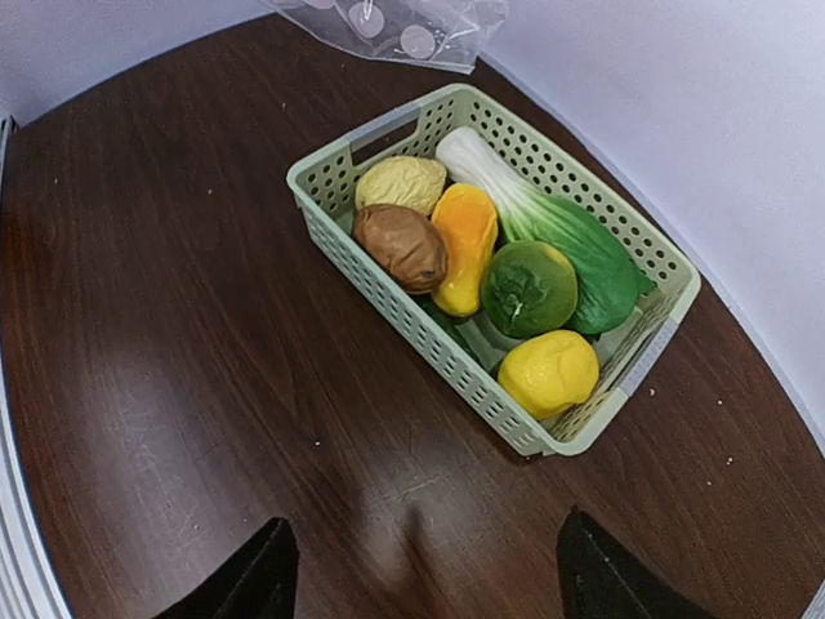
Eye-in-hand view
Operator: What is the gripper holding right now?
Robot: The gripper isn't holding anything; there is only empty space between its dark fingers.
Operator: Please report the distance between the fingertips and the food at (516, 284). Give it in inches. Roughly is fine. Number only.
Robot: 9
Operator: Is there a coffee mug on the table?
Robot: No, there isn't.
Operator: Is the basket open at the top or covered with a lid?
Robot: Open at the top.
